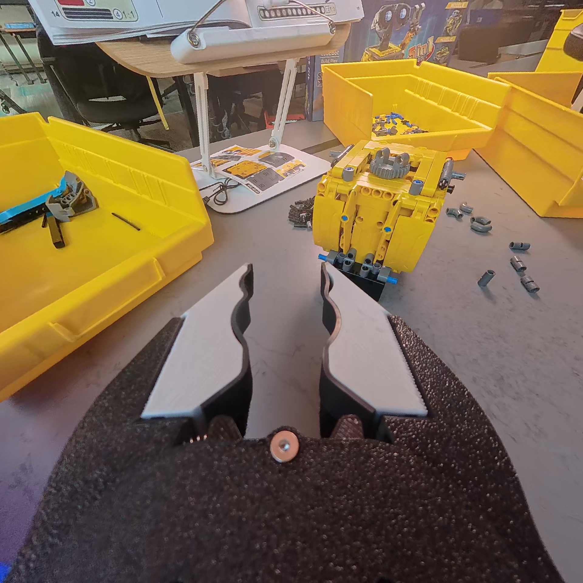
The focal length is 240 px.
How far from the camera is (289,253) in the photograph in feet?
0.92

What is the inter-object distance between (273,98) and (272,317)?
242.9 centimetres

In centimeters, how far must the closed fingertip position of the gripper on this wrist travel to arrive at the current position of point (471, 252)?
23.7

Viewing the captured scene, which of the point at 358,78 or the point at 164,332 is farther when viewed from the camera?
the point at 358,78

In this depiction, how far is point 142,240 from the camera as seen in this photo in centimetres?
29.2

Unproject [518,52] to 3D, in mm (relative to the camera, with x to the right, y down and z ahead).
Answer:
(676, -714, 730)

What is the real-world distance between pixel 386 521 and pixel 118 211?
0.40m

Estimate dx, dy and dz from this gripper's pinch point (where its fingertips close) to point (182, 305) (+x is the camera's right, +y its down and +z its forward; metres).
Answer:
(-0.103, 0.028, 0.080)

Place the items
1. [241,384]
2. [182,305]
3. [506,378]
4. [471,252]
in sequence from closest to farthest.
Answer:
[241,384], [506,378], [182,305], [471,252]

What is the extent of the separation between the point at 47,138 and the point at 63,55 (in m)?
2.06

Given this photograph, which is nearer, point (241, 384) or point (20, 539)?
point (241, 384)

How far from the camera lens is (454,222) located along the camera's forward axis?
312mm

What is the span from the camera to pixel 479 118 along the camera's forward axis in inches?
15.76

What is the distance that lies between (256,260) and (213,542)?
247mm

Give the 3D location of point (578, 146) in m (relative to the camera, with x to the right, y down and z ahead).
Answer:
(0.310, -0.157, 0.264)

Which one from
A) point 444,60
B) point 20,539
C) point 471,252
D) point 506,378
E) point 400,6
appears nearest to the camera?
point 20,539

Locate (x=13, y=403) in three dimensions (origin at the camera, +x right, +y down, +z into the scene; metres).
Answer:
(-0.201, 0.081, 0.176)

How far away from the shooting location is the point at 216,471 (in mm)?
48

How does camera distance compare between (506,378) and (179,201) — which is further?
(179,201)

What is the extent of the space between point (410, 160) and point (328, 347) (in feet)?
0.61

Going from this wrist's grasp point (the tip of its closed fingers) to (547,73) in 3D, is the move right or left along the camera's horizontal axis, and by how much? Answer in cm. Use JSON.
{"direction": "right", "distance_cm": 42.0}

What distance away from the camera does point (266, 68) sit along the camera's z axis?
1508mm

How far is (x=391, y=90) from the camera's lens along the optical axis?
0.55m

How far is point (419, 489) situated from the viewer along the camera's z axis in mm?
46

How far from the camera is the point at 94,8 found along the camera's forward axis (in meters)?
0.19

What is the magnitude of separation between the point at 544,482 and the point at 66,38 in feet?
1.44

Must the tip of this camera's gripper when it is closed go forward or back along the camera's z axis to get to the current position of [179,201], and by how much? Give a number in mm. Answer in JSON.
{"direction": "forward", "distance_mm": 86}
